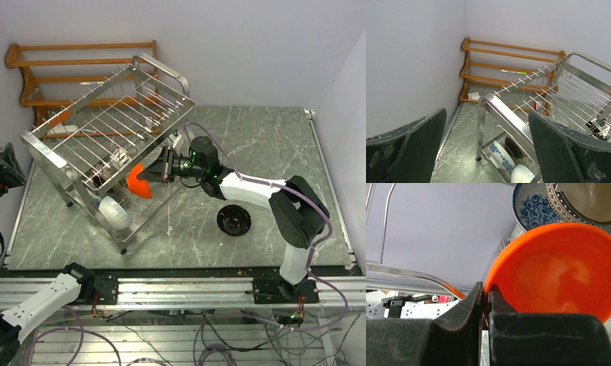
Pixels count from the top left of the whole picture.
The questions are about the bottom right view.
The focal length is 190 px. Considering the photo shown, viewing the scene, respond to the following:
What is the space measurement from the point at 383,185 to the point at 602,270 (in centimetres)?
56.4

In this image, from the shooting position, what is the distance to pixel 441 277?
779 millimetres

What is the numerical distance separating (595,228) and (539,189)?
23.0cm

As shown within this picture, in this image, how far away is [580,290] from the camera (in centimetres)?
16.5

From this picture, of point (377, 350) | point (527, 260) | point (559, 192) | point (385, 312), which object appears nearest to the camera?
point (377, 350)

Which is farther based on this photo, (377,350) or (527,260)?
(527,260)

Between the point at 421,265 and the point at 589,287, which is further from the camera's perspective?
the point at 421,265

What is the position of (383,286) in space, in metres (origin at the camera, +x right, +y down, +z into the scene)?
(-0.397, 0.044, 0.733)

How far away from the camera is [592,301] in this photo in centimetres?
16.2

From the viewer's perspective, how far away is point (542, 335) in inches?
1.25

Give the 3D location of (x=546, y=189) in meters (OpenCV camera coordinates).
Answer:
(0.074, -0.109, 0.230)

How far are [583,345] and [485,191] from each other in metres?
0.579

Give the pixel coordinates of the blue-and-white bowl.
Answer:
(533,200)

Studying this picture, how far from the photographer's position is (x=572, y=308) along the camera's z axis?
17.0 cm

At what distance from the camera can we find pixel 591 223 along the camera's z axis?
20.8 centimetres

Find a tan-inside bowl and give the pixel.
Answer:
(583,188)

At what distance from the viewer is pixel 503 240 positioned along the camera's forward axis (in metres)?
0.675

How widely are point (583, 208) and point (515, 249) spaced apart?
0.183 metres

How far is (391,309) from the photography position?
0.546 meters
